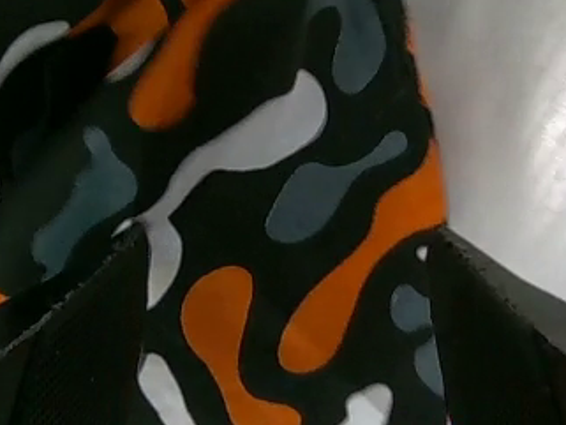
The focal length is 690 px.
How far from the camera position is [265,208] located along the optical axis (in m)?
0.167

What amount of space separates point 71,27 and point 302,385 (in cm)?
10.9

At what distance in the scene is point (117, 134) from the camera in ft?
0.484

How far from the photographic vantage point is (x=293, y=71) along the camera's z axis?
15.3 centimetres

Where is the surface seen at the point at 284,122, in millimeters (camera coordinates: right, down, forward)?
(0, -21, 159)

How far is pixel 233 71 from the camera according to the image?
14.9 cm

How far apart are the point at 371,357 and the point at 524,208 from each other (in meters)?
0.058

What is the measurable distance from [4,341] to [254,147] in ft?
0.276

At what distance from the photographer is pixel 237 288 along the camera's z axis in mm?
174

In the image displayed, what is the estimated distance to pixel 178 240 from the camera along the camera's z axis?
16.4 cm

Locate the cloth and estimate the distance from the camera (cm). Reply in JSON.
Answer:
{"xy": [247, 194], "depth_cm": 16.4}

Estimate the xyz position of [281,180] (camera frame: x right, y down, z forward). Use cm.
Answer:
(-0.1, -0.8, 16.5)

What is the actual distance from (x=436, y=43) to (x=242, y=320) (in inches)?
3.41

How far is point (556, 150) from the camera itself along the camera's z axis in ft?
0.583

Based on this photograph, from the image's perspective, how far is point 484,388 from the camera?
10.6 centimetres
